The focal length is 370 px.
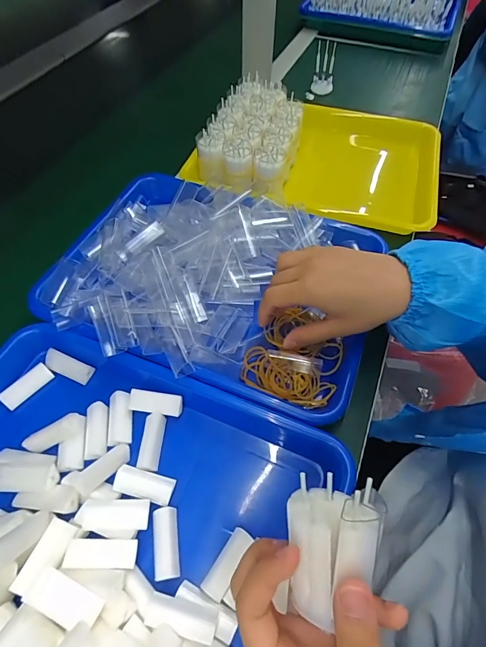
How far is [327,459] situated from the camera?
314mm

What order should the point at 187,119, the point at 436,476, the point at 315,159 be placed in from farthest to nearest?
the point at 187,119 → the point at 315,159 → the point at 436,476

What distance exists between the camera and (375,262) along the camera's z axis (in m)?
0.317

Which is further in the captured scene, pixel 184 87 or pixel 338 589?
pixel 184 87

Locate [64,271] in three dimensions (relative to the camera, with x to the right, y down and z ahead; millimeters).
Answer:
(-189, -55, 395)

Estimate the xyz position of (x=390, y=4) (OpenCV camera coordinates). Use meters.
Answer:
(0.337, -0.732, 0.851)

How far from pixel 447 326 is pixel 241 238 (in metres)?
0.217

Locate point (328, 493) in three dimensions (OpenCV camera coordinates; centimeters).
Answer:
(4.7, 9.4, 20.4)

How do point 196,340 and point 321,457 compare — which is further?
point 196,340

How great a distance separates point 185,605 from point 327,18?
1041 mm

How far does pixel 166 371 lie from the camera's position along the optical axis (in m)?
0.336

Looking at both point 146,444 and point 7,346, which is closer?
point 146,444

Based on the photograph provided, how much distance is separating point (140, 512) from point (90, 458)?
0.069 m

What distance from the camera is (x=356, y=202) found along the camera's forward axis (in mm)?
697

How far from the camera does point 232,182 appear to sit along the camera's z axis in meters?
0.488

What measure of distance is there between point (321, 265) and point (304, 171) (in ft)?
1.341

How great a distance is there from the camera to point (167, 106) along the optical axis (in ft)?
3.865

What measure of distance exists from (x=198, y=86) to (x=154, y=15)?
194 mm

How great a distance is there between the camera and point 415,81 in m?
0.698

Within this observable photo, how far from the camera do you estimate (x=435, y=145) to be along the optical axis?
22.95 inches

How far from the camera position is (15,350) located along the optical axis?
352 millimetres

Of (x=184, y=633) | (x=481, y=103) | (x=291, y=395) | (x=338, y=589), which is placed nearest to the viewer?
(x=338, y=589)

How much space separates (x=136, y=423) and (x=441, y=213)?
976 mm
